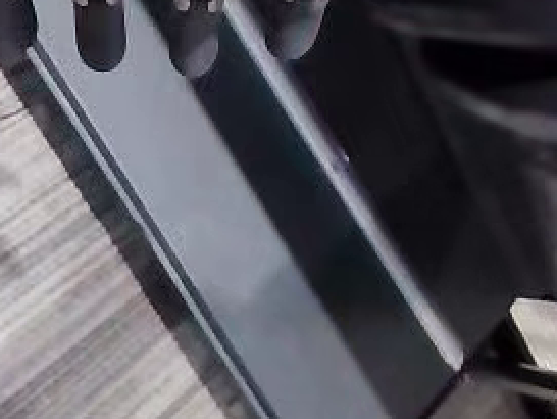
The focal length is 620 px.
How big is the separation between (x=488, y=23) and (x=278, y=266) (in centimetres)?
52.4

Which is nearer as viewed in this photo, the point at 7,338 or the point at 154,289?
the point at 7,338

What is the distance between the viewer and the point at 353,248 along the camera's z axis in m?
0.640

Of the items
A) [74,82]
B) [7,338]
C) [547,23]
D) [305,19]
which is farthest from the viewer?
[7,338]

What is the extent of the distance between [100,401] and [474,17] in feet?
2.088

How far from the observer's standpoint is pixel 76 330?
62.0 centimetres

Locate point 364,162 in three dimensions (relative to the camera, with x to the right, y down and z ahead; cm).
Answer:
(8.5, -4.8, 66.0)

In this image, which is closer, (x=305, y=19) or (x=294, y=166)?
(x=305, y=19)

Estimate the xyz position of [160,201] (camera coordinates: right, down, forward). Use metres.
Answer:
(-0.103, -0.007, 0.528)

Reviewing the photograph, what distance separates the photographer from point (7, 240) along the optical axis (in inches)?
23.03

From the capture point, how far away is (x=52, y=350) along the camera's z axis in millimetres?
605

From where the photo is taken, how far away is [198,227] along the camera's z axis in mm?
547

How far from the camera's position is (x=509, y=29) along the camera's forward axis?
70mm

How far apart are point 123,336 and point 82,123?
25.9 centimetres

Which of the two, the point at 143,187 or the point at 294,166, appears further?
the point at 294,166

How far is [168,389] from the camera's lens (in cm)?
67.4

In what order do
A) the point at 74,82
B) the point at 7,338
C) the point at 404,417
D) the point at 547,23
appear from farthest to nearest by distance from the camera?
the point at 404,417
the point at 7,338
the point at 74,82
the point at 547,23

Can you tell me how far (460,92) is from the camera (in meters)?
0.083

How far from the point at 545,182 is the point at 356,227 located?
561mm

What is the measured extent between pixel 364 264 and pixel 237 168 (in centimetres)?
16.8

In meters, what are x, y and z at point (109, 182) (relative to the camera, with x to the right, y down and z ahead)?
(-0.143, -0.022, 0.509)

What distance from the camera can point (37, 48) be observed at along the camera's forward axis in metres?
0.481
